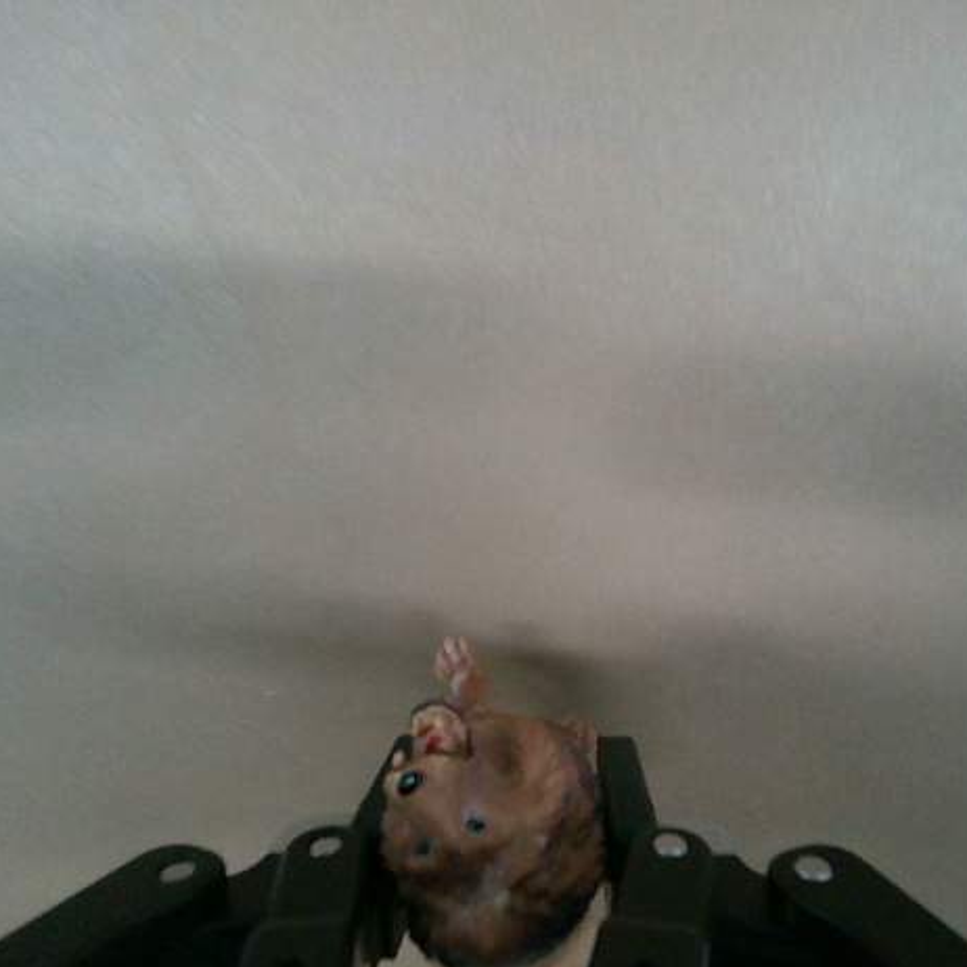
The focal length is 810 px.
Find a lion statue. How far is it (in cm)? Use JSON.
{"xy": [488, 838], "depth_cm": 11.2}
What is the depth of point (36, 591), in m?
0.19
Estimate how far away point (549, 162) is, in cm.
15.9
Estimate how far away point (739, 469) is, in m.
0.17
